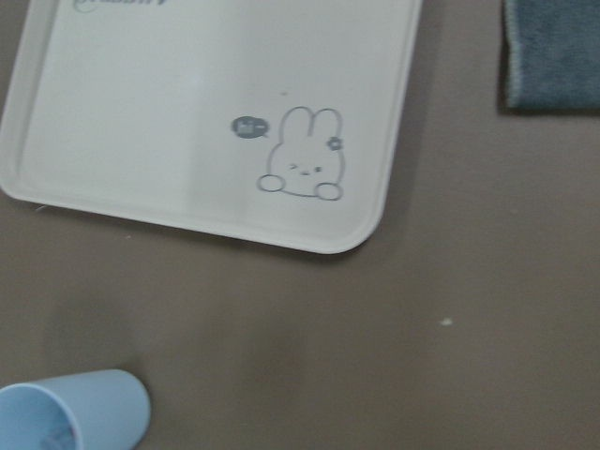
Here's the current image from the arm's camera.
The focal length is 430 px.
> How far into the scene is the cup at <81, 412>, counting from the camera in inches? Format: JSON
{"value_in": 9.3}
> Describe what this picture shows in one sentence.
A white tray with a winking bunny drawn on it sits on a brownish-grey surface, with a light blue cup lying on its side at the lower left and a folded blue-grey cloth at the upper right.
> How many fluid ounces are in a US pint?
There are 16 US fluid ounces in a US pint.
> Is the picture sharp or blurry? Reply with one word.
Blurry
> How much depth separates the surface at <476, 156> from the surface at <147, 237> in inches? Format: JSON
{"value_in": 1.7}
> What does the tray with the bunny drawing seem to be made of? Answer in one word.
Plastic
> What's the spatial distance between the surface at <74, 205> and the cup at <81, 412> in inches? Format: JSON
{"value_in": 6.1}
